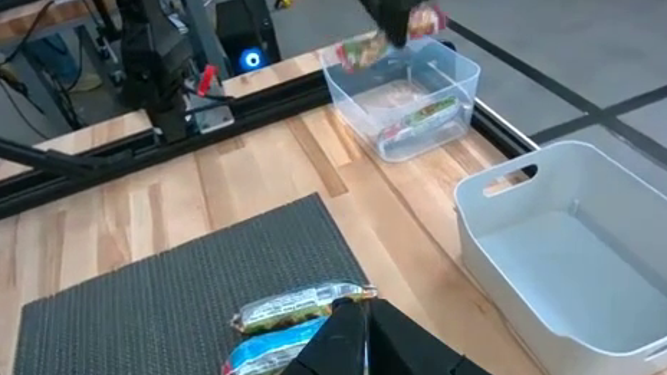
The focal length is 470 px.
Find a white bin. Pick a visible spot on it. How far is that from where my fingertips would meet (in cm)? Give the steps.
Where the fingertips would meet: pixel (372, 322), depth ≈ 10.9 cm
White bin: pixel (615, 282), depth ≈ 40.5 cm
Forward = object depth − fingertip depth = 40.5 − 10.9 = 29.6 cm
Right of the fingertips ≈ 24.2 cm
Down from the fingertips ≈ 1.6 cm
Straight-line distance = √(forward² + right² + down²) = √(29.6² + 24.2² + 1.6²) = 38.3 cm
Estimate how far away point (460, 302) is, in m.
0.42
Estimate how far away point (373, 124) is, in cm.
55.0
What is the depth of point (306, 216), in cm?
54.0
